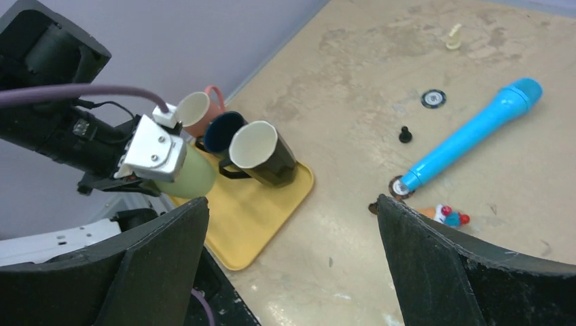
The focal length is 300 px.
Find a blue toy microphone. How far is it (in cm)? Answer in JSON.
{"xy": [517, 98], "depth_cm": 40.9}
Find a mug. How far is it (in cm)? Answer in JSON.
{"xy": [198, 110], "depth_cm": 59.3}
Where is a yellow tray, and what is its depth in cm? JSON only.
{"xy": [253, 207], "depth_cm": 54.0}
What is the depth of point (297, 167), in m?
0.54
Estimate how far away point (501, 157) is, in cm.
42.1
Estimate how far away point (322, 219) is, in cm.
48.1
